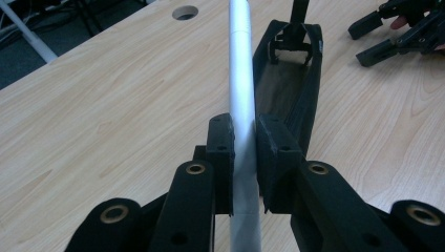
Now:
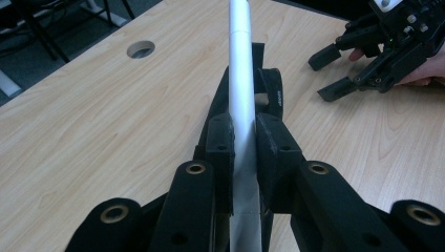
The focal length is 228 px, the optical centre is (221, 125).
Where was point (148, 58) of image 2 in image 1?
[192, 20]
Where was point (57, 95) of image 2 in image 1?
[110, 47]
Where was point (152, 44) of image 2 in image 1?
[196, 9]
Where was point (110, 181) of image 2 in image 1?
[158, 116]
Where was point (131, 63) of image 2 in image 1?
[176, 24]
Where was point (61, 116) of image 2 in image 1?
[114, 63]
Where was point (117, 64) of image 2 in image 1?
[163, 24]
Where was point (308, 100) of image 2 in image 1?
[343, 63]
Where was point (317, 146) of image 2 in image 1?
[350, 101]
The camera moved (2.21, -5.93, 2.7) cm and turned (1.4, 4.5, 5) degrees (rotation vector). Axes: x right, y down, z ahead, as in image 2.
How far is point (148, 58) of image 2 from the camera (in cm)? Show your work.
In image 1: (192, 20)
Lens distortion: small
With the camera's turn undone = (192, 20) rotated by (-1.4, -4.5, -5) degrees = (165, 29)
Disparity in y = 29 - 58 = -29 px
Pixels from centre = 29 - 125 = -96 px
Depth = (focal length · move down - pixels from centre · move ahead) / disparity = (228 · (-5.93) - (-96) · 2.7) / (-29) = (-1352.04 - (-259.2)) / (-29) = -1092.84 / (-29) = 37.7 cm
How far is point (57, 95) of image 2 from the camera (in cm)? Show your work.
In image 1: (110, 47)
Lens distortion: small
With the camera's turn undone = (110, 47) rotated by (-1.4, -4.5, -5) degrees = (81, 61)
Disparity in y = 61 - 95 = -34 px
Pixels from centre = 61 - 125 = -64 px
Depth = (focal length · move down - pixels from centre · move ahead) / disparity = (228 · (-5.93) - (-64) · 2.7) / (-34) = (-1352.04 - (-172.8)) / (-34) = -1179.24 / (-34) = 34.7 cm
